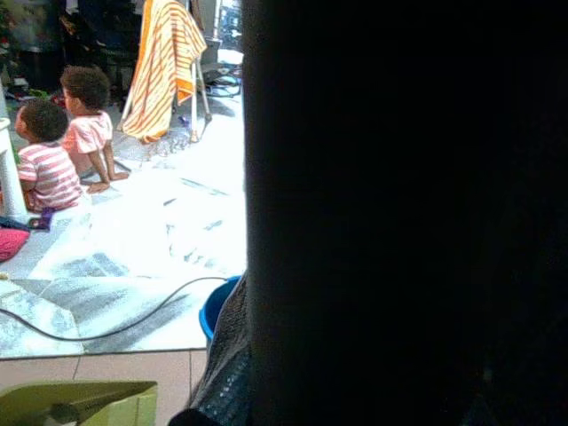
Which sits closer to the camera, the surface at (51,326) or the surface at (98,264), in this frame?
surface at (51,326)
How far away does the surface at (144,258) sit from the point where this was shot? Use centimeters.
126.9
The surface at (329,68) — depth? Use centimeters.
5.1
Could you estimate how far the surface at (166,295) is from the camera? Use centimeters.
113.2
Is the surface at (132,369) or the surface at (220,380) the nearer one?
surface at (220,380)
